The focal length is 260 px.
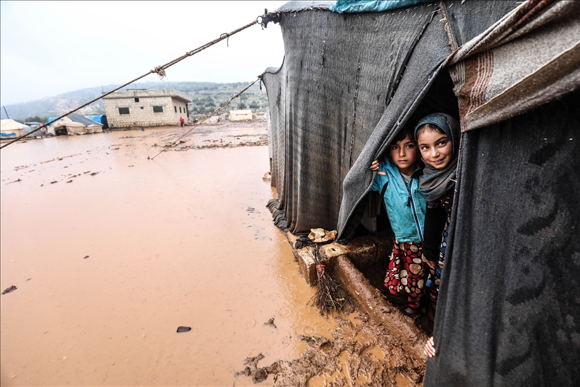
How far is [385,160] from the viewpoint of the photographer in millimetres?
2303

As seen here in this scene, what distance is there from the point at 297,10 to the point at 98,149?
57.7 feet

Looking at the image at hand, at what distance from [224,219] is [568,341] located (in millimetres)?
4853

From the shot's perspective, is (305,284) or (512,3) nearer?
(512,3)

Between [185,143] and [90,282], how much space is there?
1366 centimetres

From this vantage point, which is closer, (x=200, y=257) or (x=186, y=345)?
(x=186, y=345)

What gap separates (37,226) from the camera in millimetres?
5758

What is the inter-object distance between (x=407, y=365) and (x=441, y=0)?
2546 millimetres

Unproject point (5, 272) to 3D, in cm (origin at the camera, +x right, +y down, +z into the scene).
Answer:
(-448, 124, 413)

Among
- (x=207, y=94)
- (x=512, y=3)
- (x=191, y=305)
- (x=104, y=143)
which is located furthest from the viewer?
(x=207, y=94)

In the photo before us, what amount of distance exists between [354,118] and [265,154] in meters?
8.95

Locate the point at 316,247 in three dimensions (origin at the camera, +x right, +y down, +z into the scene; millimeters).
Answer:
(320, 652, 3176)

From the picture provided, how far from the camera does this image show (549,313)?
1122 millimetres

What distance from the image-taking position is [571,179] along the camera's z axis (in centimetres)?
101

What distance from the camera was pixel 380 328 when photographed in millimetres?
2299

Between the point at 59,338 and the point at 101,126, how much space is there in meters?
31.2

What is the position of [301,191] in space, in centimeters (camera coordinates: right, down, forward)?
(16, -2, 347)

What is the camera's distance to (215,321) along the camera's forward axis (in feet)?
9.05

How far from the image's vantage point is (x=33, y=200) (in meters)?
7.58

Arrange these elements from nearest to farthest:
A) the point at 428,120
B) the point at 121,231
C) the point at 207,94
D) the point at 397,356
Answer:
the point at 428,120 → the point at 397,356 → the point at 121,231 → the point at 207,94

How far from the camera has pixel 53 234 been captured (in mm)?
5227

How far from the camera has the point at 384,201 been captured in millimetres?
2326

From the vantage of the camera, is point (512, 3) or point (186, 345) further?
point (186, 345)
